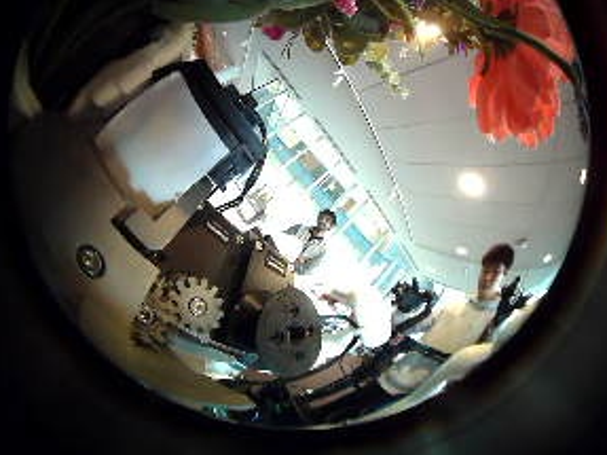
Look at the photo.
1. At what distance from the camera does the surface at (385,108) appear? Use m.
That's 1.378 m.
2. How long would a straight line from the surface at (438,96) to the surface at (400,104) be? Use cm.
Just about 45.6 cm.
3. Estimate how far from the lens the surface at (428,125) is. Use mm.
Approximately 1191 mm.
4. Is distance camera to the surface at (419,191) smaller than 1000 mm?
Nope
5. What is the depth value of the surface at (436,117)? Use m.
About 1.043 m from the camera.
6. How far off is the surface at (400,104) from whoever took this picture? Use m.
1.203 m, roughly.
